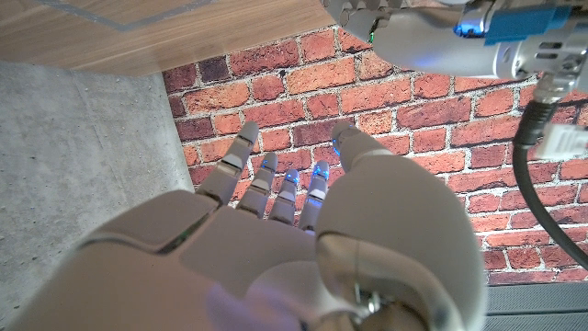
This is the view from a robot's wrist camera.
Can you tell how far the spot at column 328, row 113 is from the camera in centimetres?
About 57.1 centimetres from the camera.
Distance from the spot at column 157, row 118 to the spot at column 163, row 165 in centimetres?
Estimated: 14.1 centimetres.
The spot at column 73, row 43 and the spot at column 93, row 154: how much farther off is the second one in centimetres?
My estimate is 12.4 centimetres.
I need the actual distance from the spot at column 277, row 135 to the spot at column 73, row 43, not the on-screen one. Measure in centimetres.
42.0 centimetres or so.
Say whether the spot at column 400, row 71 sits closer to the lens than the spot at column 157, row 118 does.
yep
How far back from the lens is the spot at column 277, row 135 in centimetres?
It's about 60.6 centimetres away.
Distance of the spot at column 163, row 165 from the lens in centimetres?
I'd estimate 65.6 centimetres.
Not the pixel distance, the real one: how far is the spot at column 400, row 71 from the spot at column 328, row 113 in centimetres?
Just about 20.1 centimetres.
